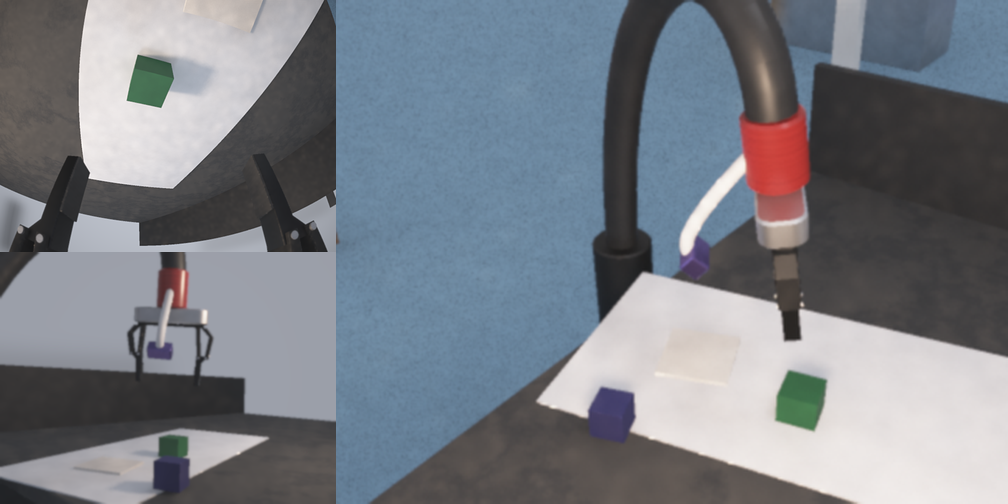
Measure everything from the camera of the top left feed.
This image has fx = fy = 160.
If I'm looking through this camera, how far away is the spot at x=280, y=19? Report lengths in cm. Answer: 15.0cm
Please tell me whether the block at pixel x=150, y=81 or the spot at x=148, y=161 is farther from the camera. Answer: the spot at x=148, y=161
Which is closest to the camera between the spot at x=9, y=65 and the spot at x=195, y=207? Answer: the spot at x=9, y=65
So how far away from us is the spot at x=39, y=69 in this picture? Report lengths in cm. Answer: 18.2cm
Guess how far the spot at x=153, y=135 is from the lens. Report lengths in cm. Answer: 30.9cm
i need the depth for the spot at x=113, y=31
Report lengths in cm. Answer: 16.2cm
